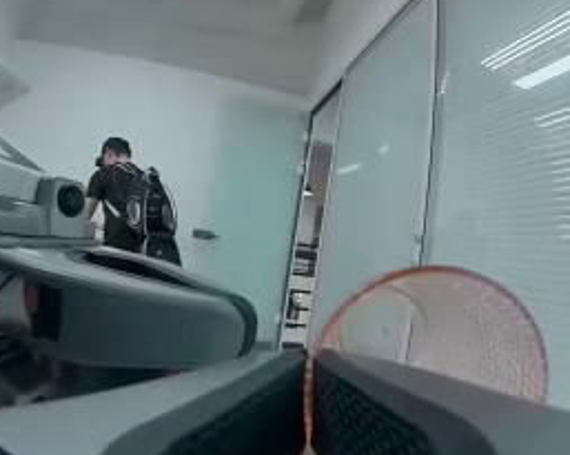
> Let me know the depth of pixel (273, 1). Roughly is fine. Say it as you would aloud.
Three hundred centimetres.
> How far does pixel (336, 269) lie from the point of view of this shot? Roughly is fine. Say it as you would aloud.
One hundred ninety-three centimetres.
> Guess how far pixel (63, 7) is from the lens. Roughly is fine. Say it as you would aloud.
Two hundred sixty-nine centimetres.
> Is pixel (260, 138) less than 200 centimetres away from where the picture was taken?
No.
> Work out whether pixel (318, 314) or pixel (373, 83) is the more distant one.
Pixel (318, 314).
> Tell me the distance from the viewpoint to pixel (398, 176). Roughly is fine. Say it as you would aloud.
One hundred thirty-eight centimetres.
